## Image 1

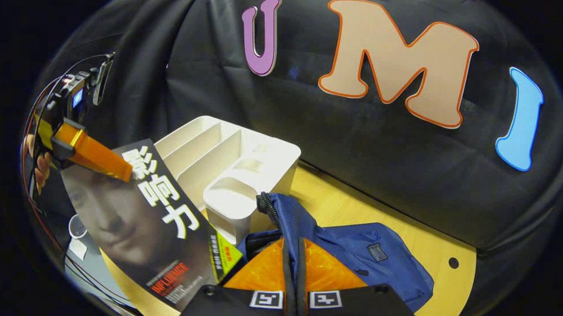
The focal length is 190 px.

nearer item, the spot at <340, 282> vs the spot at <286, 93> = spot at <340, 282>
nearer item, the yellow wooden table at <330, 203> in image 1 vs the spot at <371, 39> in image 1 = spot at <371, 39> in image 1
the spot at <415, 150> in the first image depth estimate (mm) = 378
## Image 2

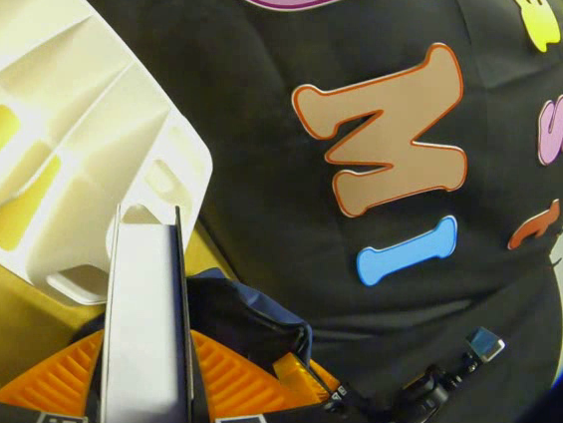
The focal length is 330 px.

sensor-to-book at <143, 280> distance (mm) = 129
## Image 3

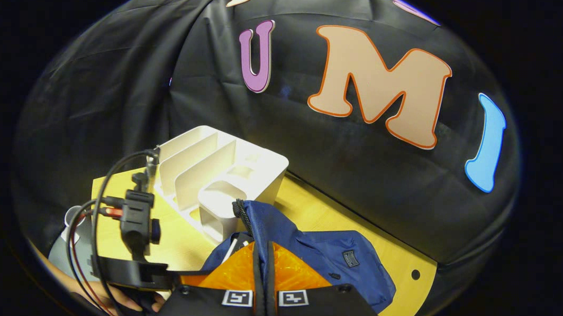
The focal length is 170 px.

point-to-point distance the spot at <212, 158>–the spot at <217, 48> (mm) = 545
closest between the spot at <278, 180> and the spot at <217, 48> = spot at <278, 180>
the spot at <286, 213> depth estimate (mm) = 497
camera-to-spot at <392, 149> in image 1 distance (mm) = 418
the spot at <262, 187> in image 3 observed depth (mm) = 331
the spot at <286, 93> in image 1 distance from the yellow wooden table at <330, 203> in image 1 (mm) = 395
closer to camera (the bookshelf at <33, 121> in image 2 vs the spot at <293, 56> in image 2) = bookshelf at <33, 121> in image 2
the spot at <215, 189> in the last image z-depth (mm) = 318
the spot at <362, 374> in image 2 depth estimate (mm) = 851
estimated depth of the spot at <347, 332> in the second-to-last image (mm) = 814
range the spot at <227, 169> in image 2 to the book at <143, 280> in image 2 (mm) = 470
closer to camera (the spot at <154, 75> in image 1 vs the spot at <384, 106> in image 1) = spot at <384, 106> in image 1
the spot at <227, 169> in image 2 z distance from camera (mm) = 581
